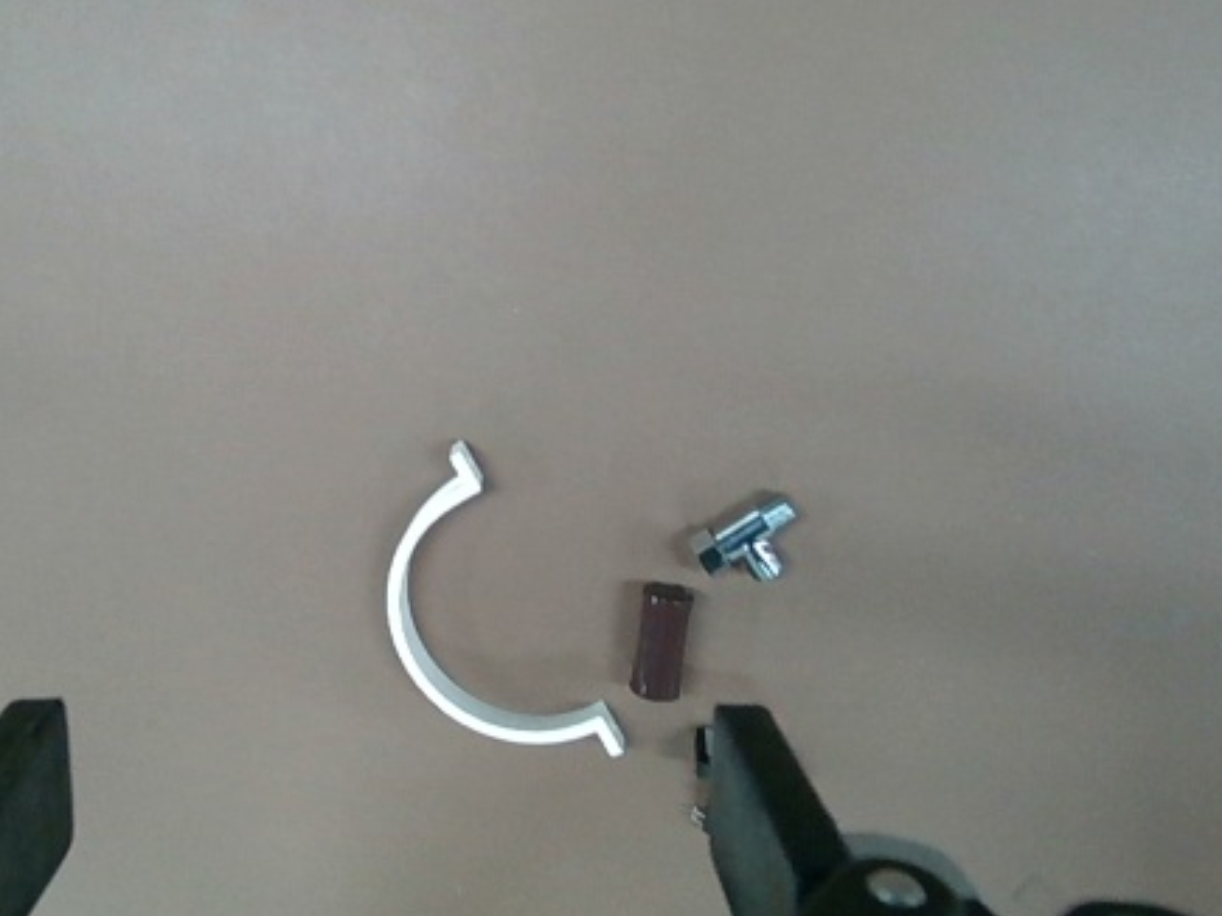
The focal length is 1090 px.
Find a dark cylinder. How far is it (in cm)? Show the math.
Position in the image: (664, 602)
Endpoints: (653, 701), (669, 587)
Span in pixels = √((669 - 653)² + (701 - 587)²) = 115 px
Physical span ≈ 6.5 cm
Depth = focal length · physical span / span in pixels = 1090 · 6.5 / 115 = 61.6 cm
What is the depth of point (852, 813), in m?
0.629
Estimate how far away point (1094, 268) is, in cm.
57.6
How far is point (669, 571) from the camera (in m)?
0.628
